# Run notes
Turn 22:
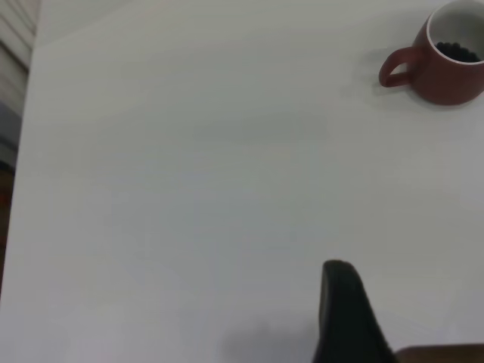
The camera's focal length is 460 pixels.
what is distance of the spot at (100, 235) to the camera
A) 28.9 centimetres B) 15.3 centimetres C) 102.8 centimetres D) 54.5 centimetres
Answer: D)
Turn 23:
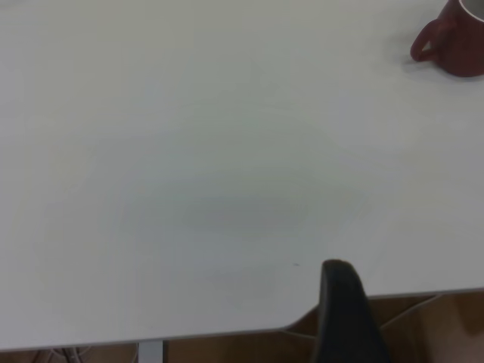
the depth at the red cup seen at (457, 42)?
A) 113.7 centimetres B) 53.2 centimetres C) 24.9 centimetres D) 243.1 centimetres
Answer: B)
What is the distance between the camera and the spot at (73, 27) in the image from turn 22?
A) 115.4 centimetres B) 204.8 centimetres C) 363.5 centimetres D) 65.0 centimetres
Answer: D)
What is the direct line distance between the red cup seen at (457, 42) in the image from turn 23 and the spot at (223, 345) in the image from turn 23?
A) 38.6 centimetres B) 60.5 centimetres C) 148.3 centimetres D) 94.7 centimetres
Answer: D)
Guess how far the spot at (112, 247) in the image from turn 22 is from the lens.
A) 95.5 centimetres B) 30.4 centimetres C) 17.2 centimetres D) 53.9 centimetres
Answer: D)
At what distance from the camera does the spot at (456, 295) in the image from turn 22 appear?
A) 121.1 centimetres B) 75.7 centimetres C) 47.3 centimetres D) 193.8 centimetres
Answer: C)
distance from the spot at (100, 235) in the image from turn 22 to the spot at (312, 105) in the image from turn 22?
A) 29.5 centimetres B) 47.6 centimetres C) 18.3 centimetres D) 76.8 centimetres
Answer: A)
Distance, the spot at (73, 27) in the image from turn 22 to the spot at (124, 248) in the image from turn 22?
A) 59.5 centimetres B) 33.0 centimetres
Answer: B)
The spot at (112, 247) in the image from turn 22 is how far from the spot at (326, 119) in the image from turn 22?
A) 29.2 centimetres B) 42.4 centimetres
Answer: A)
